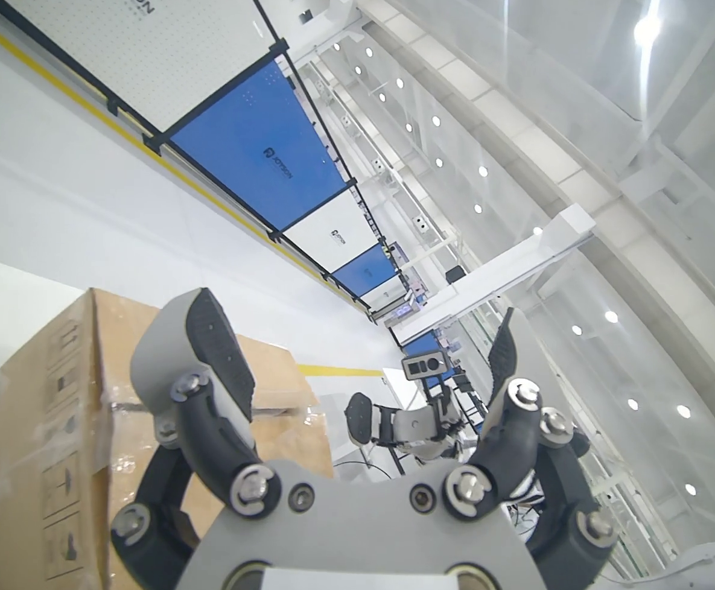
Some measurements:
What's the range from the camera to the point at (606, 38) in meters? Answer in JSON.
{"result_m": 5.36}
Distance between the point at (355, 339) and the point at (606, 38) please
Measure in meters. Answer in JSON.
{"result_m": 8.24}
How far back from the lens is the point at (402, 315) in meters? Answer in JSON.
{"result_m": 7.94}
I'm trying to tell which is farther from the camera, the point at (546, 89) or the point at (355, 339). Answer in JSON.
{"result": "point at (546, 89)"}
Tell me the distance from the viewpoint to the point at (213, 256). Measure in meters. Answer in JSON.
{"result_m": 2.04}
